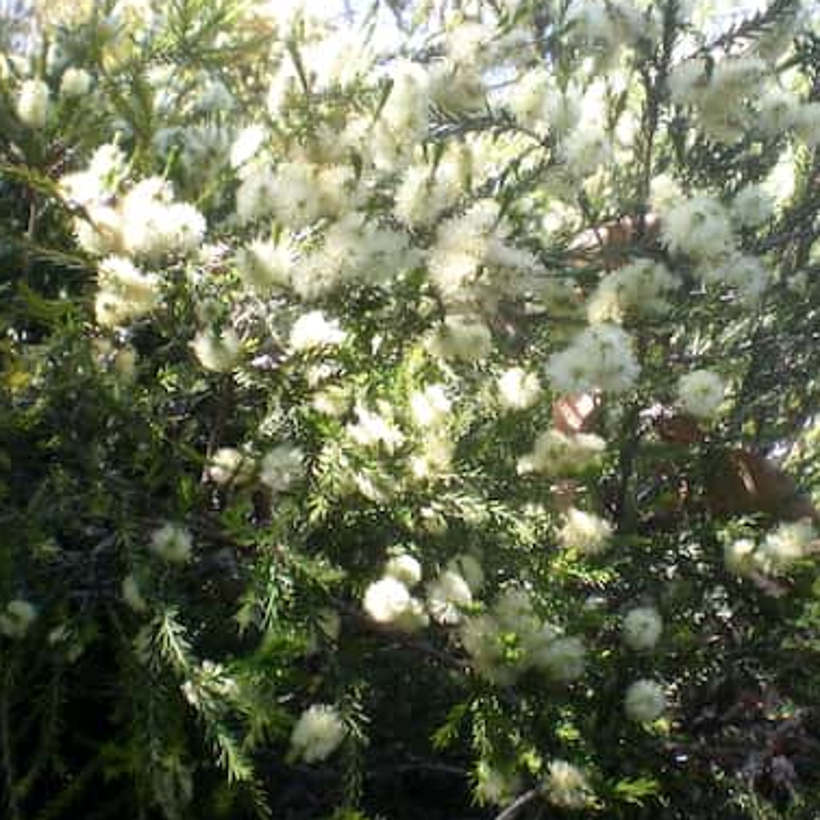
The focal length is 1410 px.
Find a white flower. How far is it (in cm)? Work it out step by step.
Position in the image: (157, 222)
Opposite edges: (120, 201), (201, 242)
Apparent size = √((201 − 120)² + (242 − 201)²) = 91 px
Real size ≈ 3.2 cm
Depth = focal length × real size / apparent size = 1410 × 3.2 / 91 = 49.6 cm
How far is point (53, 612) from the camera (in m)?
0.483
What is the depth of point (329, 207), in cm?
52.3
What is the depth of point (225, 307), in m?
0.531
